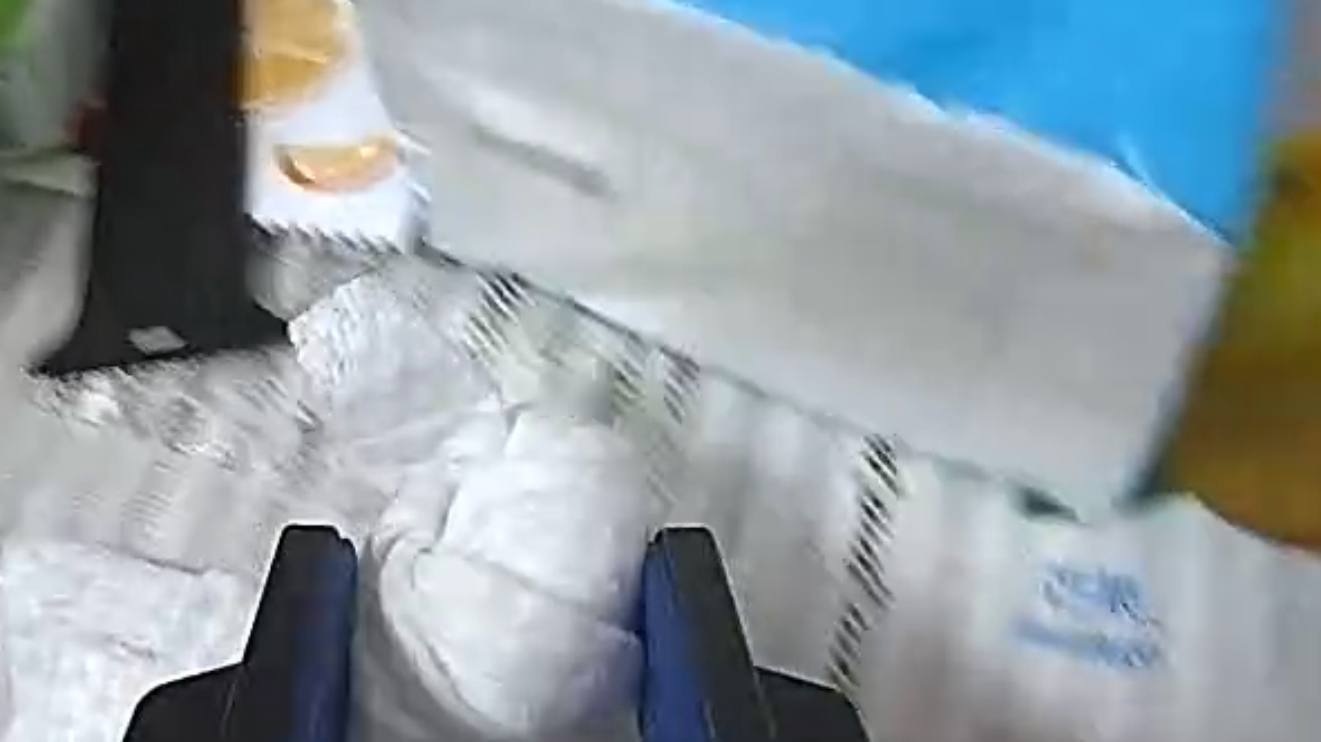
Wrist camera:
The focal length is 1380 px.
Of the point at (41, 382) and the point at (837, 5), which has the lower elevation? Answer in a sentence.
It's the point at (41, 382).
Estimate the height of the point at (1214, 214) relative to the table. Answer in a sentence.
It's 2.0 inches up.
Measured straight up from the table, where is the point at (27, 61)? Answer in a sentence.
It's 0.7 inches up.
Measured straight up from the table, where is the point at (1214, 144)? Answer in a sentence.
Its height is 2.1 inches.
